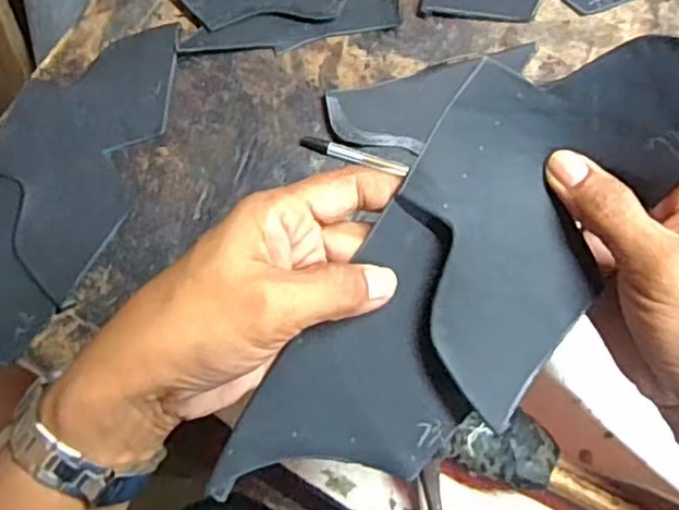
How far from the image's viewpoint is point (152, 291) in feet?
0.804

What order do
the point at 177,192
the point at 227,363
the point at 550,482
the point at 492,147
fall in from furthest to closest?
the point at 177,192 → the point at 550,482 → the point at 492,147 → the point at 227,363

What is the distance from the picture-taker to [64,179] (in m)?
0.393

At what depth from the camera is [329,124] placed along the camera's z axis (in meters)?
0.411

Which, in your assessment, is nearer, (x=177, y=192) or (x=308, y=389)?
(x=308, y=389)

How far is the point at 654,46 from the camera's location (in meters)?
0.235

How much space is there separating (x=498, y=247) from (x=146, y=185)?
0.735 feet

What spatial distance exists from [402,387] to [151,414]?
0.099m

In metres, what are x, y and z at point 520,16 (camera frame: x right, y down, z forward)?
(0.126, -0.165, 0.447)

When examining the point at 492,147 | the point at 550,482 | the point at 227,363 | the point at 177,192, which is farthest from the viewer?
the point at 177,192

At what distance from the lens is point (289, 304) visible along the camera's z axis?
239mm

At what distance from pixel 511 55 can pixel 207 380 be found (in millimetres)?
311

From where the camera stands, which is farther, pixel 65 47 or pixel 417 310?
pixel 65 47

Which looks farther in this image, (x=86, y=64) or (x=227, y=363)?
(x=86, y=64)

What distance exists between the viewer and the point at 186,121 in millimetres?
410

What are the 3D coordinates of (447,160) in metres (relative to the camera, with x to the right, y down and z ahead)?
(0.043, -0.038, 0.264)

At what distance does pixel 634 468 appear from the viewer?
0.357 meters

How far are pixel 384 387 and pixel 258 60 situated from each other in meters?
0.242

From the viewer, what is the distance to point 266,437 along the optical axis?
0.911ft

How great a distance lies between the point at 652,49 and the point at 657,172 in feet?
0.163

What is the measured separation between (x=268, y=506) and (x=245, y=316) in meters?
0.166

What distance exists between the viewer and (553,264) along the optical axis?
0.911 ft

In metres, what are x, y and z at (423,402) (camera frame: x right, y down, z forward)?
(0.034, 0.058, 0.282)
